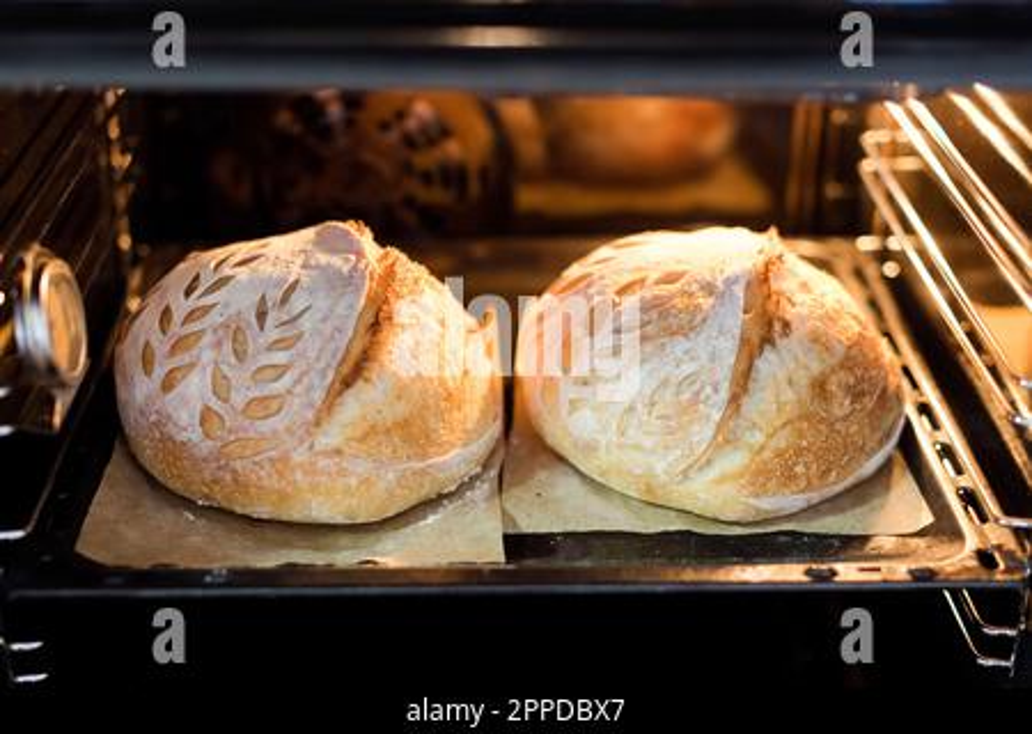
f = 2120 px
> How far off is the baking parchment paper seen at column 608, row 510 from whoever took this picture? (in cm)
104.7cm.
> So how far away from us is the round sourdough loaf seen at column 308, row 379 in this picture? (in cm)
100.6cm.
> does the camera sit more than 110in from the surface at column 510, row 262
No.
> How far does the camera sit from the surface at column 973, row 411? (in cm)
111.3cm.
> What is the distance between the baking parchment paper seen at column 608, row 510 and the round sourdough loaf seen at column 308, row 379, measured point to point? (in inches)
6.4in.
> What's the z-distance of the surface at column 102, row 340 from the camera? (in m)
1.150m.
